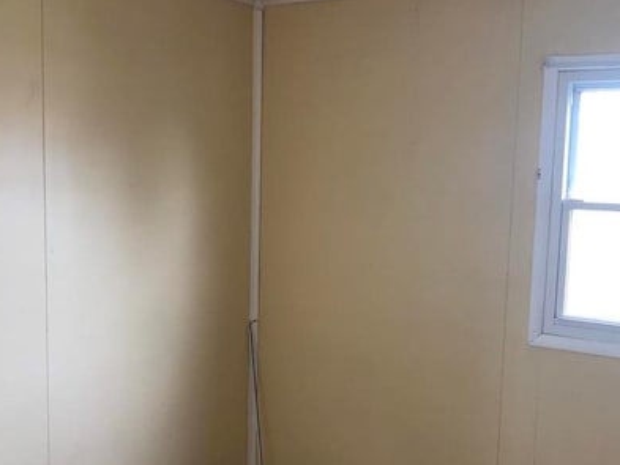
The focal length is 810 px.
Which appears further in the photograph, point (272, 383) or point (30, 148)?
point (272, 383)

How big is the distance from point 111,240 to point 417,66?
138 centimetres

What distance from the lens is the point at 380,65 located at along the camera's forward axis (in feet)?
11.1

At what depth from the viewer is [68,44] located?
280cm

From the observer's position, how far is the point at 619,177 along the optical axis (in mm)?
2958

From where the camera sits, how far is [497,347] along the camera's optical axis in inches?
124

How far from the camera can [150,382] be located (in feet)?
10.7

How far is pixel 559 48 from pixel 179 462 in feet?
7.33

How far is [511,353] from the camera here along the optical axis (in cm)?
313

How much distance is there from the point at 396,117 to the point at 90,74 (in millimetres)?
1223

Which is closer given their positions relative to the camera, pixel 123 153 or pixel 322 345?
pixel 123 153

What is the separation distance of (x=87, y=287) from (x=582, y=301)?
1.83 m

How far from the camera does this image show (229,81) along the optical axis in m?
3.54

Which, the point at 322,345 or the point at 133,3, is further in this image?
the point at 322,345

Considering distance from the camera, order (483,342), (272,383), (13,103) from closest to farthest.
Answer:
(13,103)
(483,342)
(272,383)

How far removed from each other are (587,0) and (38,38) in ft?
6.18

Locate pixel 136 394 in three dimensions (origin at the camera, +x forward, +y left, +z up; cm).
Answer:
(319, 69, -65)

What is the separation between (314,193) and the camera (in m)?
3.57

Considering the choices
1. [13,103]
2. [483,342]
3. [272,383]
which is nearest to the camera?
[13,103]

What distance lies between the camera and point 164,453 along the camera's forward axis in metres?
3.35

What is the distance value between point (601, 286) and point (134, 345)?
1778mm

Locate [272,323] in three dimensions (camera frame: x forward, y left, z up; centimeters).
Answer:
(374, 18, -42)

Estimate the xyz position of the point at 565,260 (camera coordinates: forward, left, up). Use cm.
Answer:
(304, -94, -11)
